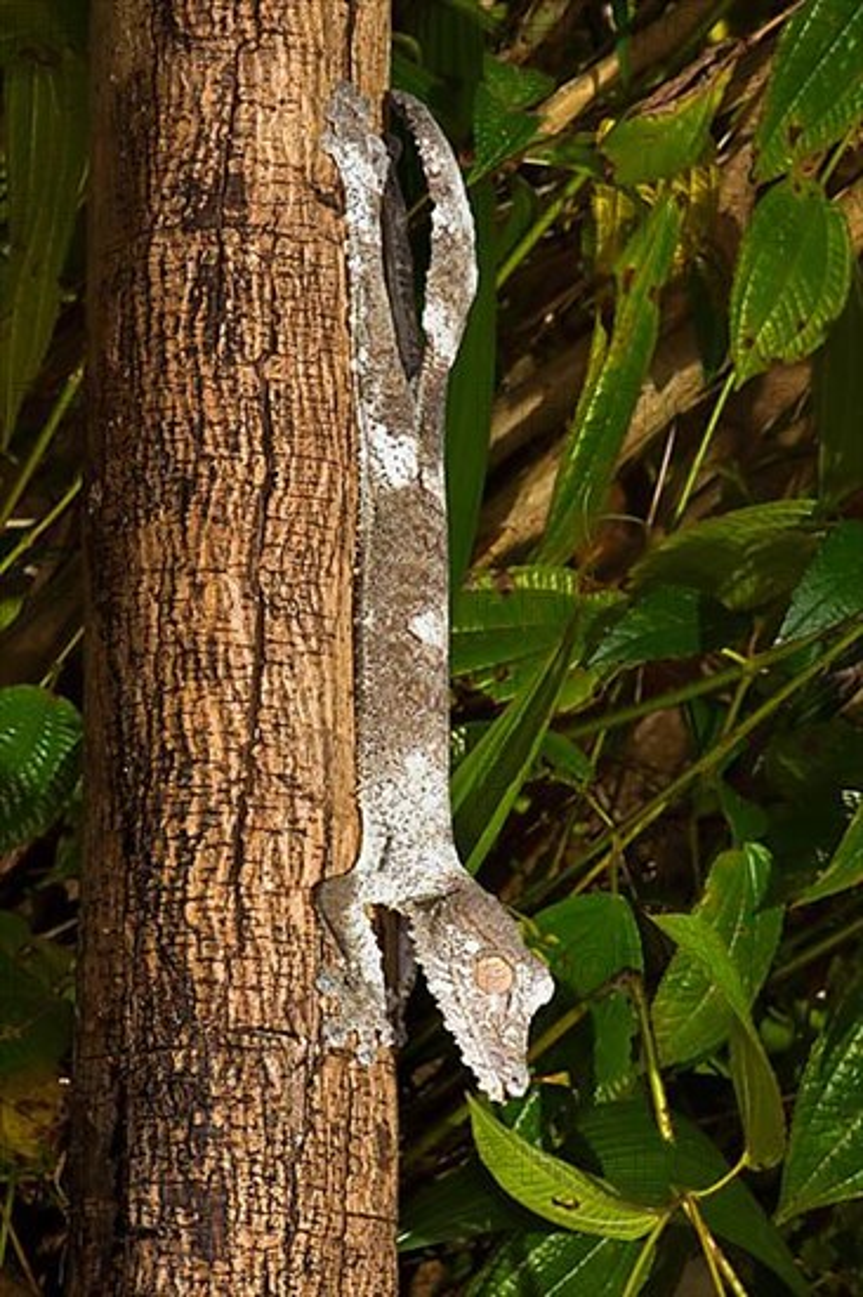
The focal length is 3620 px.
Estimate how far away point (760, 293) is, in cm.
87.8
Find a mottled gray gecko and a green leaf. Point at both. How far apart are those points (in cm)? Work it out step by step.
Mottled gray gecko: at (409, 644), depth ≈ 74.1 cm
Green leaf: at (470, 394), depth ≈ 88.6 cm
Offset across the image ≈ 6.3 cm
Depth offset = 88.6 − 74.1 = 14.5 cm
Total distance = √(offset across the image² + depth offset²) = √(6.3² + 14.5²) = 15.8 cm
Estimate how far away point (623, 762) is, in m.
1.071
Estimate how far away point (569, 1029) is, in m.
0.916
